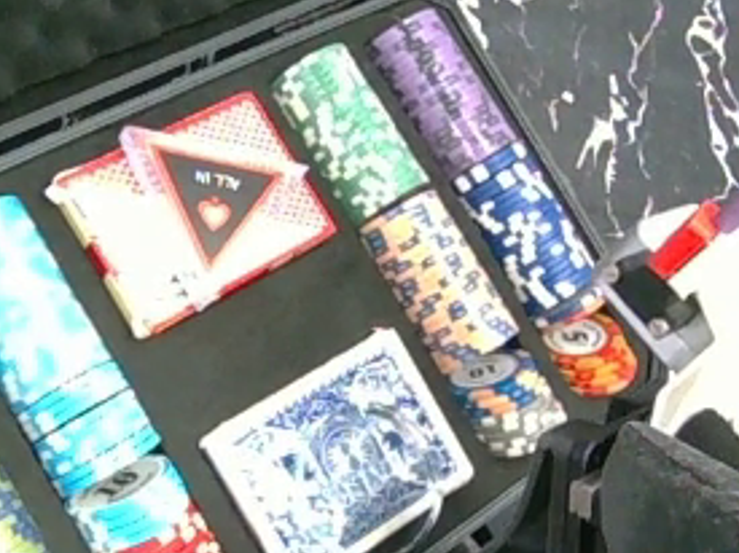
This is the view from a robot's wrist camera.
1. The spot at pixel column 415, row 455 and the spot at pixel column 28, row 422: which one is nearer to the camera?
Should be the spot at pixel column 28, row 422.
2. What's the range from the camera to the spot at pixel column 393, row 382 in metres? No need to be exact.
Maybe 0.45 metres.
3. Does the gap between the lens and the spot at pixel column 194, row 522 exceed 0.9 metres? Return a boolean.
false
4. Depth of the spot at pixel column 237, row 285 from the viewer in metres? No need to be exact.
About 0.43 metres from the camera.
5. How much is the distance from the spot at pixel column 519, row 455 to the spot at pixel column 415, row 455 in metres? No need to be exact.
Somewhere around 0.05 metres.
